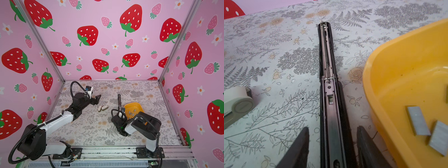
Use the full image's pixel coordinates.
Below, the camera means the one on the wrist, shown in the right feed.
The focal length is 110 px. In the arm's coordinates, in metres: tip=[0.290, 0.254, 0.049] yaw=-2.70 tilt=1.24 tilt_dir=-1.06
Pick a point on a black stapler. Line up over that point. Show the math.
Black stapler: at (331, 101)
Where the gripper would land: (335, 139)
Offset right in the picture ≈ -0.004 m
Offset up in the picture ≈ 0.036 m
Picture right, in the arm's axes = (cos(yaw), sin(yaw)) = (cos(-2.70), sin(-2.70)) = (-0.904, -0.427)
Picture up, in the arm's axes = (-sin(yaw), cos(yaw)) = (0.427, -0.904)
Move = offset right × picture right + offset up × picture up = -0.004 × (-0.904, -0.427) + 0.036 × (0.427, -0.904) = (0.019, -0.031) m
Target = tip + move = (0.290, 0.254) + (0.019, -0.031) = (0.309, 0.223) m
Length of the move = √(0.019² + (-0.031)²) = 0.036 m
Lined up already (within 0.02 m)? 0.036 ≥ 0.02, so no
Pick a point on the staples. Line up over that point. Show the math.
Staples: at (418, 120)
Where the gripper would land: (335, 139)
Offset right in the picture ≈ 0.085 m
Offset up in the picture ≈ 0.015 m
Picture right, in the arm's axes = (cos(yaw), sin(yaw)) = (cos(-2.70), sin(-2.70)) = (-0.904, -0.427)
Picture up, in the arm's axes = (-sin(yaw), cos(yaw)) = (0.427, -0.904)
Move = offset right × picture right + offset up × picture up = 0.085 × (-0.904, -0.427) + 0.015 × (0.427, -0.904) = (-0.070, -0.050) m
Target = tip + move = (0.290, 0.254) + (-0.070, -0.050) = (0.220, 0.204) m
Length of the move = √((-0.070)² + (-0.050)²) = 0.086 m
Lined up already (within 0.02 m)? 0.086 ≥ 0.02, so no
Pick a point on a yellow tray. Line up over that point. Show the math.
Yellow tray: at (392, 53)
Where the gripper would land: (335, 139)
Offset right in the picture ≈ 0.066 m
Offset up in the picture ≈ 0.063 m
Picture right, in the arm's axes = (cos(yaw), sin(yaw)) = (cos(-2.70), sin(-2.70)) = (-0.904, -0.427)
Picture up, in the arm's axes = (-sin(yaw), cos(yaw)) = (0.427, -0.904)
Move = offset right × picture right + offset up × picture up = 0.066 × (-0.904, -0.427) + 0.063 × (0.427, -0.904) = (-0.033, -0.085) m
Target = tip + move = (0.290, 0.254) + (-0.033, -0.085) = (0.257, 0.169) m
Length of the move = √((-0.033)² + (-0.085)²) = 0.091 m
Lined up already (within 0.02 m)? 0.091 ≥ 0.02, so no
